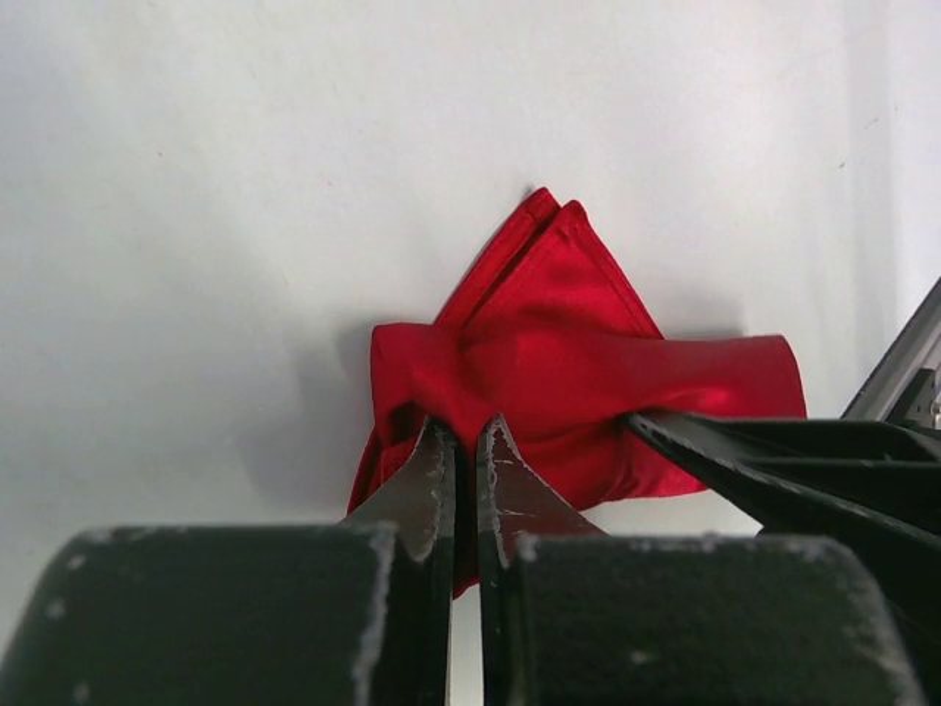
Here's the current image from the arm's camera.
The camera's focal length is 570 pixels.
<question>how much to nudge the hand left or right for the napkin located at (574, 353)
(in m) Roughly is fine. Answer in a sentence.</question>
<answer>The horizontal offset in the image from the tool tip to the napkin located at (574, 353) is 0.03 metres right.</answer>
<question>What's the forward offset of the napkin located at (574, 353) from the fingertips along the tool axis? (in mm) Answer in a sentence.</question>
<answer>The along-axis distance from the fingertips to the napkin located at (574, 353) works out to 29 millimetres.</answer>
